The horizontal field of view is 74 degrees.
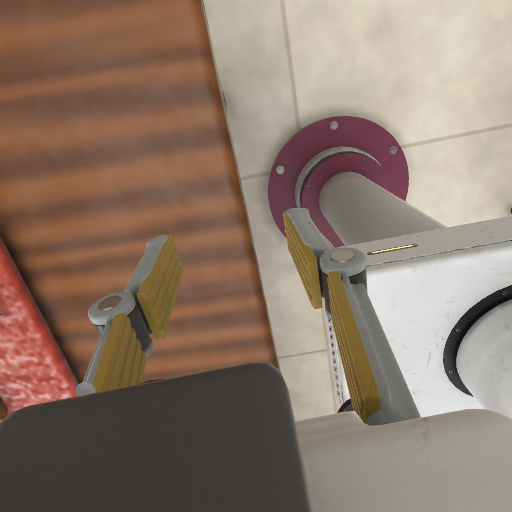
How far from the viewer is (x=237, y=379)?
0.034 metres

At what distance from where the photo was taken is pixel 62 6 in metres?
0.336

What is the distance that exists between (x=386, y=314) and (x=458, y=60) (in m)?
1.071

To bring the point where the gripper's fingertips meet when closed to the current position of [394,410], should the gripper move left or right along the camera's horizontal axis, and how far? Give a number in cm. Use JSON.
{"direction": "right", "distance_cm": 4.3}

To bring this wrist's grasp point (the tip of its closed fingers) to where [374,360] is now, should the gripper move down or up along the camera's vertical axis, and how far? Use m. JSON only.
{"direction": "down", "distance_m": 0.025}

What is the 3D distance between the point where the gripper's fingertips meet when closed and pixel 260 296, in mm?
314

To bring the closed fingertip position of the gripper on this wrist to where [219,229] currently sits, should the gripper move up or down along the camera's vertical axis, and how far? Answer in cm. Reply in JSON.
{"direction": "up", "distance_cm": 3.4}

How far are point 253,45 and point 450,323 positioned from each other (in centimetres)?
98.4

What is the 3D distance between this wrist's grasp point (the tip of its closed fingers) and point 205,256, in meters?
0.281

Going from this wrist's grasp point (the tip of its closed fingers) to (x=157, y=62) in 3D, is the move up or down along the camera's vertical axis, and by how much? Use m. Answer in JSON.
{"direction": "up", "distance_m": 0.203}

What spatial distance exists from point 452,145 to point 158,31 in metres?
1.123

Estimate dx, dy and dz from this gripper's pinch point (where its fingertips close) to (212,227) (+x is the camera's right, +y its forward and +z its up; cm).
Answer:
(-4.3, 26.0, 3.7)

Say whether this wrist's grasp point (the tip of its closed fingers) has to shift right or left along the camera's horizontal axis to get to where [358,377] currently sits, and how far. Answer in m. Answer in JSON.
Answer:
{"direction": "right", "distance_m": 0.036}

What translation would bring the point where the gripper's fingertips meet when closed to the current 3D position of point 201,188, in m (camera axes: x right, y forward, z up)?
(-0.054, 0.239, 0.082)

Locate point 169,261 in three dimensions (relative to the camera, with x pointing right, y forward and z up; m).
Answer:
(-0.043, 0.171, -0.003)

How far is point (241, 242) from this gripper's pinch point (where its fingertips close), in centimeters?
27.0

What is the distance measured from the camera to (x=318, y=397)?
5.266 feet

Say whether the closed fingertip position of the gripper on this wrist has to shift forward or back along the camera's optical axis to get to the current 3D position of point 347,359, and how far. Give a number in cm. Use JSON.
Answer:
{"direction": "back", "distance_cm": 7.8}

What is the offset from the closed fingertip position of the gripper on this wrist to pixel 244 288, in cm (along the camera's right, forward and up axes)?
(-0.4, 29.7, -4.4)

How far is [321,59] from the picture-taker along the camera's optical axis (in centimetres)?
104.3
